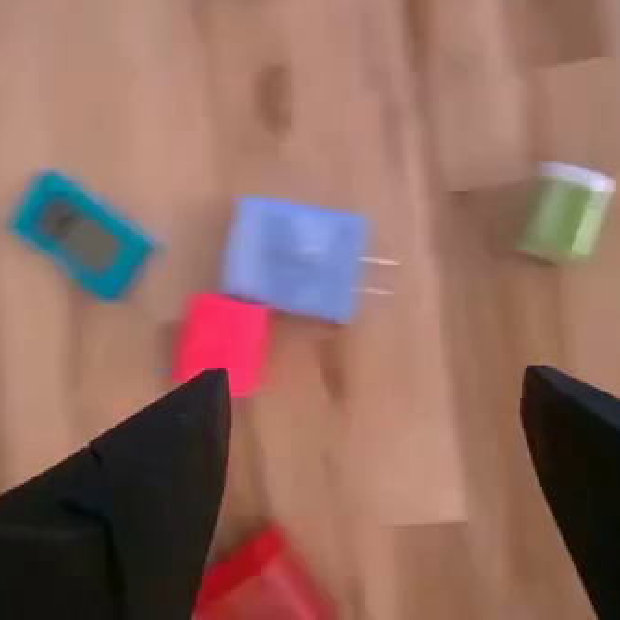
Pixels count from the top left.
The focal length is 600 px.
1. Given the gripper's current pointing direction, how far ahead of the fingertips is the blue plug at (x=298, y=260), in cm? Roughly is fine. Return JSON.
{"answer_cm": 14}
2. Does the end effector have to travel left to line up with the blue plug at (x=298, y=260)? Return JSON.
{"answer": true}
